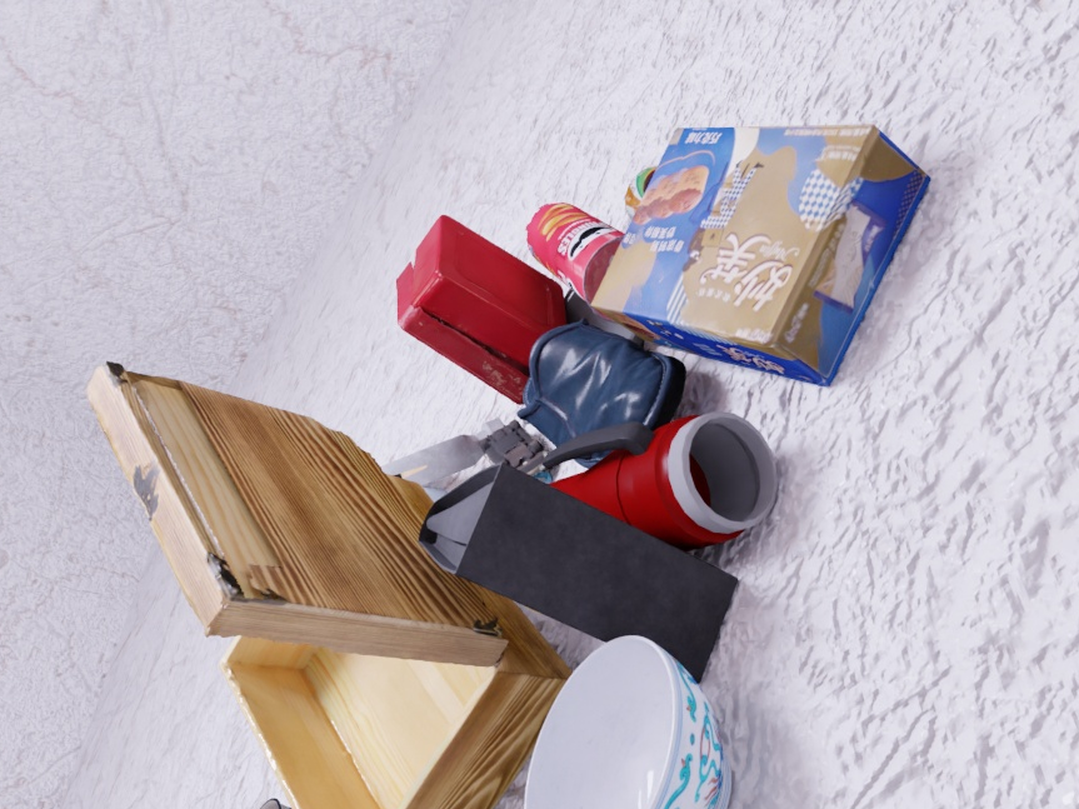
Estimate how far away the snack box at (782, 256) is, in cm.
80.5
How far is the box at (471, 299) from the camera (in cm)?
111.5
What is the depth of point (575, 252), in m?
1.012
